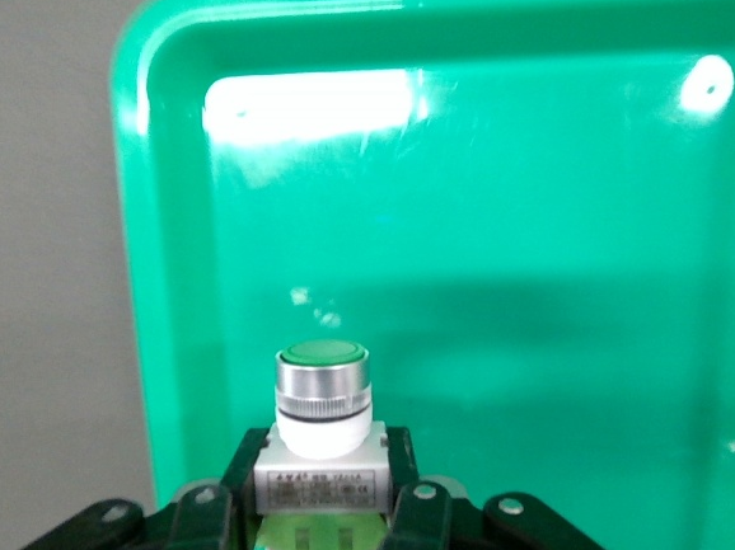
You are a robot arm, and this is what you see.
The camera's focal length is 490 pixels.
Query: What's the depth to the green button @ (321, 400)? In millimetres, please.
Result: 133 mm
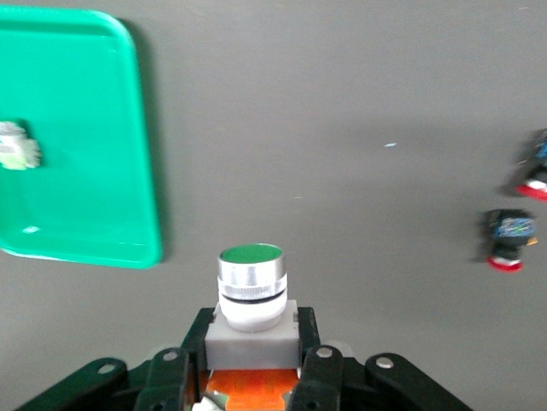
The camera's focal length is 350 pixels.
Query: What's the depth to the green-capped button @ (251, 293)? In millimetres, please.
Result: 125 mm
